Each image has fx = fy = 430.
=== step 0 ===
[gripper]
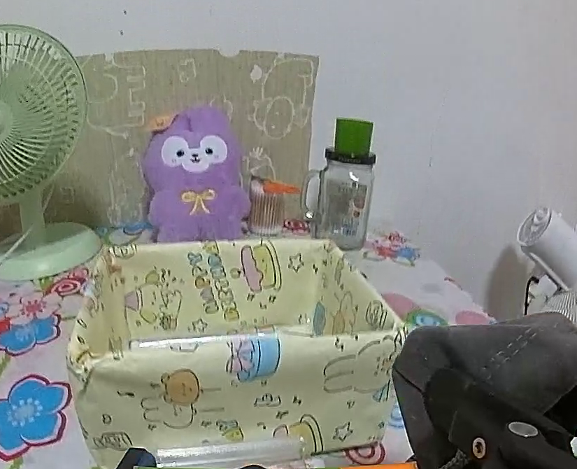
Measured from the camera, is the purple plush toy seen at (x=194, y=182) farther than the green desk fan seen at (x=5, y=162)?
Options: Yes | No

Yes

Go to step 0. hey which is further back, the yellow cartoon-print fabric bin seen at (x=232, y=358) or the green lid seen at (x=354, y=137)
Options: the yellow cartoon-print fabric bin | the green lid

the green lid

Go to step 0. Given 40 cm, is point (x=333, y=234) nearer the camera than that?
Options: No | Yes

No

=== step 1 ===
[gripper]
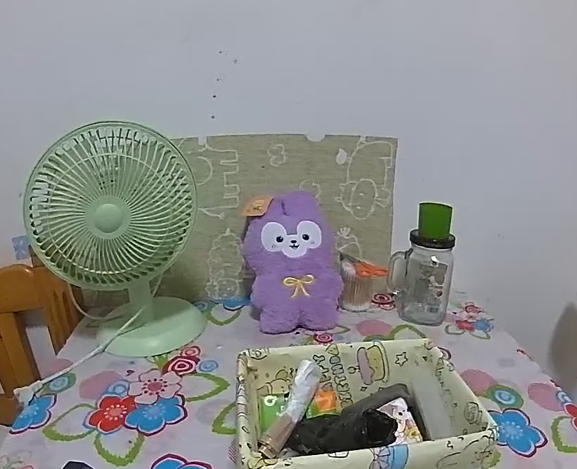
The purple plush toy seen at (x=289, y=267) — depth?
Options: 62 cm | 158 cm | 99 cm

62 cm

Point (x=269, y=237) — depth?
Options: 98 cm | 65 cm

65 cm

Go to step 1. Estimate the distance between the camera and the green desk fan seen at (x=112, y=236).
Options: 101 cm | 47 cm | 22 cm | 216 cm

47 cm

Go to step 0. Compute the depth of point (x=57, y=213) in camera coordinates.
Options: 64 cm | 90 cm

64 cm

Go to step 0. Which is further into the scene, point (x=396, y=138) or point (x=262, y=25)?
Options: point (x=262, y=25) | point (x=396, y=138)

point (x=396, y=138)

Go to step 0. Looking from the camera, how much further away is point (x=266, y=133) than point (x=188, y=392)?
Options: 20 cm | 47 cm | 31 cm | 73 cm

47 cm

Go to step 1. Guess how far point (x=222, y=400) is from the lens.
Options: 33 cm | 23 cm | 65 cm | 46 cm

46 cm

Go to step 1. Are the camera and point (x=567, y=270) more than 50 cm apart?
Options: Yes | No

Yes

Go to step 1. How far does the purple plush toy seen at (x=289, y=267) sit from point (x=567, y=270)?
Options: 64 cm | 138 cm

64 cm

